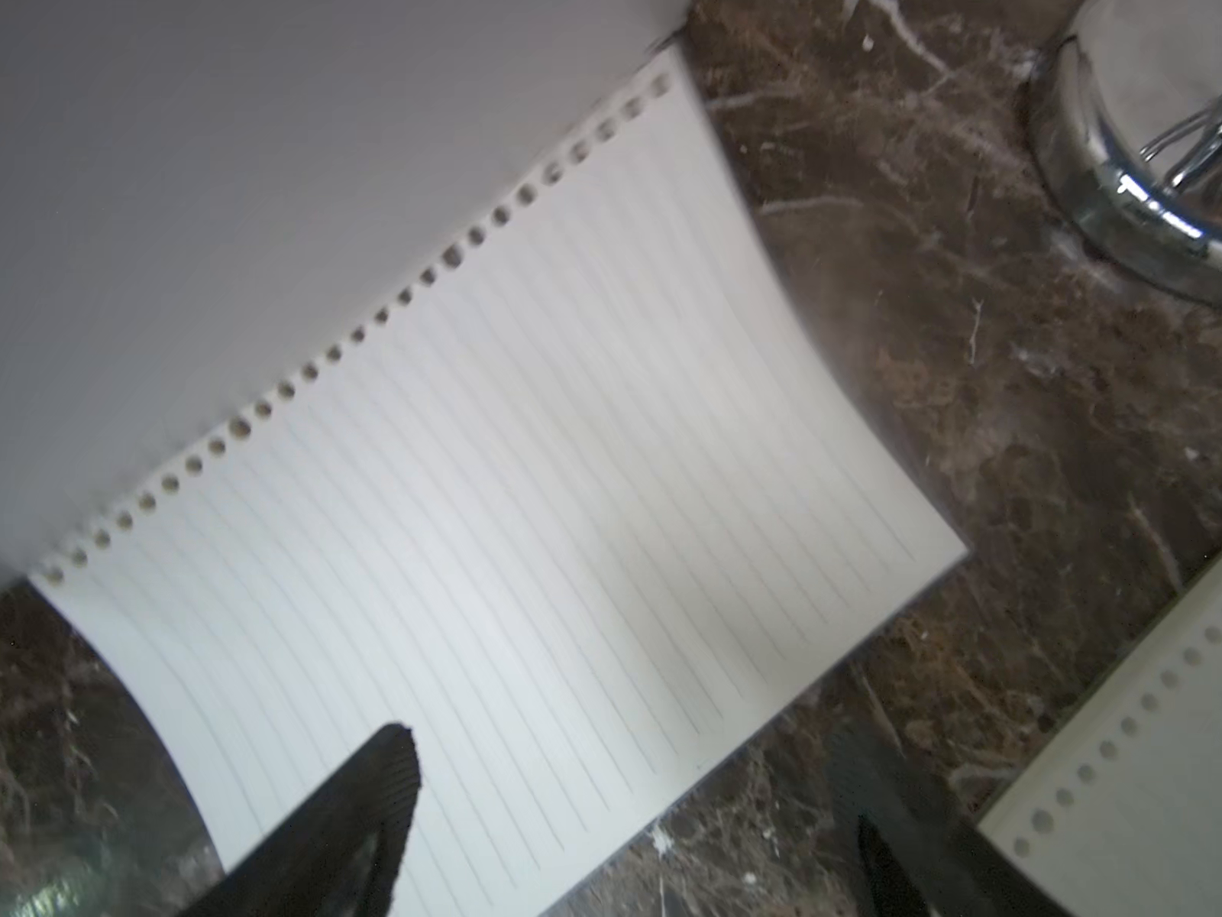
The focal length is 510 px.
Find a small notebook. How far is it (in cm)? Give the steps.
Location: (557, 523)
Edge pixels: (201, 811), (796, 323)
Size in the image = √((796 - 201)² + (811 - 323)²) = 770 px
Real size ≈ 26.5 cm
Depth = focal length · real size / size in the image = 510 · 26.5 / 770 = 17.6 cm
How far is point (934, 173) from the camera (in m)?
0.206
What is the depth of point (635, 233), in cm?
20.5
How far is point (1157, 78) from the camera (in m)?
0.184
